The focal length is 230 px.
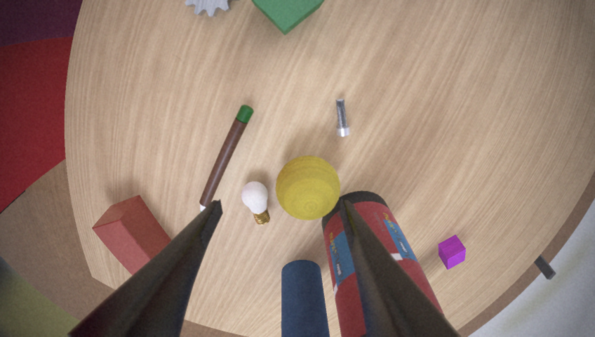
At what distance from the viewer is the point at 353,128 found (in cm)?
15.9

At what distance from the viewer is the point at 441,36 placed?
12.7cm

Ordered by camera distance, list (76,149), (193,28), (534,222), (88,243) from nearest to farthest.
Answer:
(193,28), (76,149), (88,243), (534,222)

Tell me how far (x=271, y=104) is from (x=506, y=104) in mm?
211

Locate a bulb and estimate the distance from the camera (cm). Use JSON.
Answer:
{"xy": [256, 201], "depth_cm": 16.0}

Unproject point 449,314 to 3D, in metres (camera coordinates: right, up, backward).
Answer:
(0.304, -0.292, -0.337)

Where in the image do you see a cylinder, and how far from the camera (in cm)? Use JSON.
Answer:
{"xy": [303, 300], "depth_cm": 17.6}

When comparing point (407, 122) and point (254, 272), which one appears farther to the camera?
point (254, 272)

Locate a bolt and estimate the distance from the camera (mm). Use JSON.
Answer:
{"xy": [341, 119], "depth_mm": 149}

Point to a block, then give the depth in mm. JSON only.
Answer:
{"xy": [287, 12], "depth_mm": 99}

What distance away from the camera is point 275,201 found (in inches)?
7.28

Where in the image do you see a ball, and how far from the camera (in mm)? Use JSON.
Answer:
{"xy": [307, 187], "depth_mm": 133}

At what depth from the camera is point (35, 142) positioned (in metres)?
0.271

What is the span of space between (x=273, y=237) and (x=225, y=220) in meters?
0.045

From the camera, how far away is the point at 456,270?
0.257 metres

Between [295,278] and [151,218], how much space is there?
0.143m

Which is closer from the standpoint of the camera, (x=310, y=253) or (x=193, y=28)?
(x=193, y=28)

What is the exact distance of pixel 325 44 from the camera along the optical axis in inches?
5.21

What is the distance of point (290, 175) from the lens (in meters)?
0.139

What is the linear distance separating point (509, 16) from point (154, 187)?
34.5cm

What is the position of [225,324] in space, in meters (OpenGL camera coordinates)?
(-0.108, -0.234, -0.289)

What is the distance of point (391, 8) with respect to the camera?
0.120 metres

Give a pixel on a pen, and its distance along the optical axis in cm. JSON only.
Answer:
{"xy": [225, 154], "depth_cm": 15.4}
